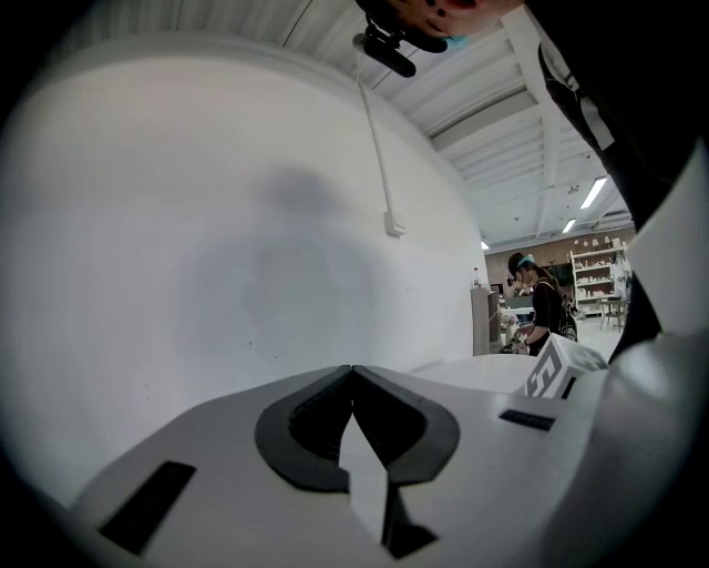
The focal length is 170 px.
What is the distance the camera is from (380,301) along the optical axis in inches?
22.14

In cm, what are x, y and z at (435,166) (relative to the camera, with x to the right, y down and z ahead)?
(70.1, -99.0, 118.2)

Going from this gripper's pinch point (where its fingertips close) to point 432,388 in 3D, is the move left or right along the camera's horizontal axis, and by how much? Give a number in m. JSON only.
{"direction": "right", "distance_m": 0.032}

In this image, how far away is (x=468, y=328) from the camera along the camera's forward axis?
110.7cm

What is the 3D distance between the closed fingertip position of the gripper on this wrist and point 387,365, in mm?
515

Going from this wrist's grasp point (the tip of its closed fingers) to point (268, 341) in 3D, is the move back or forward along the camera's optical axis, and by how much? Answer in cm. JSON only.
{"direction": "forward", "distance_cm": 23.3}

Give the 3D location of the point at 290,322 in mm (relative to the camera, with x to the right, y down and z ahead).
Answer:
(-150, 94, 379)

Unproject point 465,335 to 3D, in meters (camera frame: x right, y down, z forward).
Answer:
(0.816, 0.386, 1.061)

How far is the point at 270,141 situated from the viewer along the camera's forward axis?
379 millimetres

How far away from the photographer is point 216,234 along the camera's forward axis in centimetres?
29.7

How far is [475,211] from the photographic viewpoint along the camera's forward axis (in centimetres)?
280.4

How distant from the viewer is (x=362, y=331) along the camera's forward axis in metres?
0.503

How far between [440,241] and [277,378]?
1.038 meters

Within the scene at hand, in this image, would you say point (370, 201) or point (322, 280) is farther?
point (370, 201)

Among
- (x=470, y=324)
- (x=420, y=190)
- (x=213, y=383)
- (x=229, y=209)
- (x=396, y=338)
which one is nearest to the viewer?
(x=213, y=383)

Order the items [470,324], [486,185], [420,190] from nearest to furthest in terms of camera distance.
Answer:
[420,190] → [470,324] → [486,185]

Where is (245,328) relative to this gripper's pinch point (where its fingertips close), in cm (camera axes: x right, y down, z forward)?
(-24.1, 4.6, 20.7)

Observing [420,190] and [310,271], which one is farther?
[420,190]

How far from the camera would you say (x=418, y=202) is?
83.4cm

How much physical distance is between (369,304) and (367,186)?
1.459 feet

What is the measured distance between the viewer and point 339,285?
0.471 meters

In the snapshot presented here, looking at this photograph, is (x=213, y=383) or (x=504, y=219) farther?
(x=504, y=219)

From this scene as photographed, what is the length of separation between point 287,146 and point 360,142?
372mm

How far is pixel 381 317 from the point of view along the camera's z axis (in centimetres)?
55.8

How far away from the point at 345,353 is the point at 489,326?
1.266 meters

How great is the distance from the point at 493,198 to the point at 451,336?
3025 millimetres

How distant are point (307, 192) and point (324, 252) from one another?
18.4 cm
